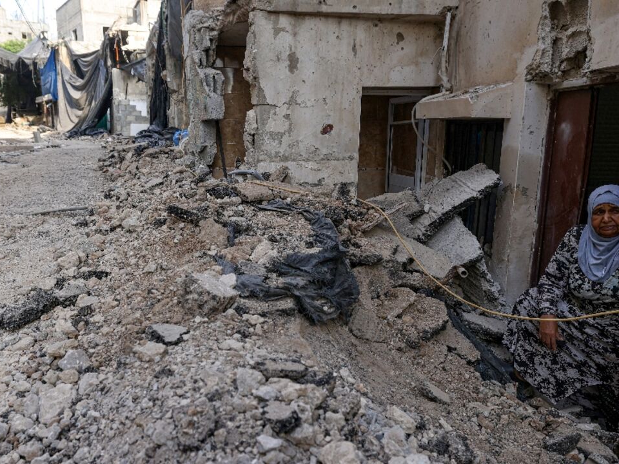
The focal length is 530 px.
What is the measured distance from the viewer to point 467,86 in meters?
5.95

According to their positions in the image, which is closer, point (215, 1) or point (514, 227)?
point (514, 227)

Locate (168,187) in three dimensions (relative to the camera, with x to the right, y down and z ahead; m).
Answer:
(-1.74, -0.55, 6.54)

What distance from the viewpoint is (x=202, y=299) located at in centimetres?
301

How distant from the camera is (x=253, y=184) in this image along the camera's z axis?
17.7 feet

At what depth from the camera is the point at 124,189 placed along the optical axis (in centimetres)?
685

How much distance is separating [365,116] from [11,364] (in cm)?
661

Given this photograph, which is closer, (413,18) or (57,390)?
(57,390)

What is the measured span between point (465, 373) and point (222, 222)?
2247 millimetres

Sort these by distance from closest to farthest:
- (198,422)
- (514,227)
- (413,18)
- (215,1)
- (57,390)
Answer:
(198,422) → (57,390) → (514,227) → (413,18) → (215,1)

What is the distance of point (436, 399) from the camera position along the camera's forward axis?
10.8ft

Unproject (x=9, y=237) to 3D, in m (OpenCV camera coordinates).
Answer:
(-2.84, 0.05, 5.02)

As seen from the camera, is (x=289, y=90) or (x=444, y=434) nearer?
(x=444, y=434)

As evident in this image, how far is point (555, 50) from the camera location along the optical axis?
4.46 metres

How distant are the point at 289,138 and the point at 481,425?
4.24 m

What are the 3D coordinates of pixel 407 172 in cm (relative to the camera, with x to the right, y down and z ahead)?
(145, -88, 779)

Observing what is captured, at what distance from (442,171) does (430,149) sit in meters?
0.32

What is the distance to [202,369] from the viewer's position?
2348 mm

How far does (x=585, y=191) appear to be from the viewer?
183 inches

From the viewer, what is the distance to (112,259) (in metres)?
4.13

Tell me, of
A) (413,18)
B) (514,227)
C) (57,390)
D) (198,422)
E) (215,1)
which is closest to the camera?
(198,422)

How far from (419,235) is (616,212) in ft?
6.23

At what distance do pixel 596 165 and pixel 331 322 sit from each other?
3766 millimetres
